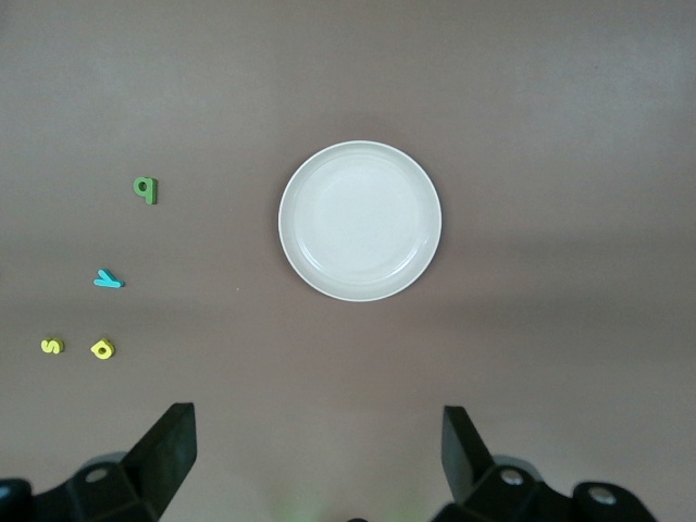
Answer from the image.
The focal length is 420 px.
distant one of point (598, 206), point (492, 467)	Point (598, 206).
point (567, 412) vs point (352, 47) closest	Point (352, 47).
range to point (237, 39)	485 mm.
depth at point (193, 226)	539 mm.
real distance point (567, 412) to point (237, 39)	659 mm.
